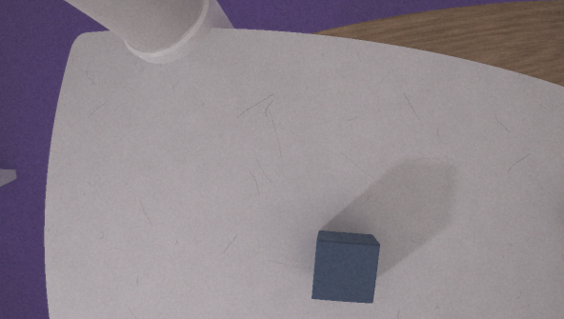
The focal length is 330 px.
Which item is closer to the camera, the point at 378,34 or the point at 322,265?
the point at 322,265

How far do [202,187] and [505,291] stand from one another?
27.4cm

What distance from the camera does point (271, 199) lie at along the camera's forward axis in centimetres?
25.5

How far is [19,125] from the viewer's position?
1320mm

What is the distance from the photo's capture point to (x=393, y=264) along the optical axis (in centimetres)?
23.8

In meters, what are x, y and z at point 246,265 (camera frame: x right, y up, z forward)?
(-0.030, -0.084, 0.255)

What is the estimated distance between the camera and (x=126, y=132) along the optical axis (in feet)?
0.914

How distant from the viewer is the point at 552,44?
0.741ft

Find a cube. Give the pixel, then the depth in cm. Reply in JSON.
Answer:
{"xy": [345, 267], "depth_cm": 20.3}

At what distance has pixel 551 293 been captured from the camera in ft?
0.694

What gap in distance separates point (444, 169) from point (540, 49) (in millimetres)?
158

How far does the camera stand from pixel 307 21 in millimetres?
1126

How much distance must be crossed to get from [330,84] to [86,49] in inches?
10.04

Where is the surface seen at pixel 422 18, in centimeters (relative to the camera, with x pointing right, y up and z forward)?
(11.7, 12.2, 24.7)

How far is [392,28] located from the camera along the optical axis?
0.820 ft

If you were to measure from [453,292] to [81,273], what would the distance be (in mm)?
349
